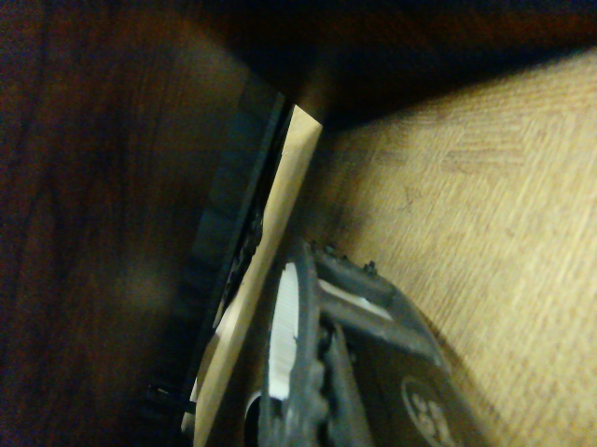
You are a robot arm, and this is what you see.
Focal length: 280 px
Give the depth of the spot at (412, 100) relative to the camera.
[1] 134 mm
[2] 36 mm
[3] 69 mm
[4] 19 mm
[1] 134 mm

Has the spot at (493, 16) got more than 200 mm of space between it and the camera?
[1] Yes
[2] No
[2] No

Which one is less deep in the scene, the spot at (435, 94) or the spot at (478, 34)?
[1] the spot at (478, 34)
[2] the spot at (435, 94)
[1] the spot at (478, 34)

Tell me the distance from the camera to the spot at (445, 60).
[1] 171 mm
[2] 104 mm
[2] 104 mm

Tell me the distance from the viewpoint to the spot at (454, 28).
[1] 53 mm
[2] 32 mm
[3] 19 mm
[4] 89 mm
[4] 89 mm

I'd like to know the distance between the spot at (478, 34) and the spot at (493, 16). (in millimeters)
8 mm.

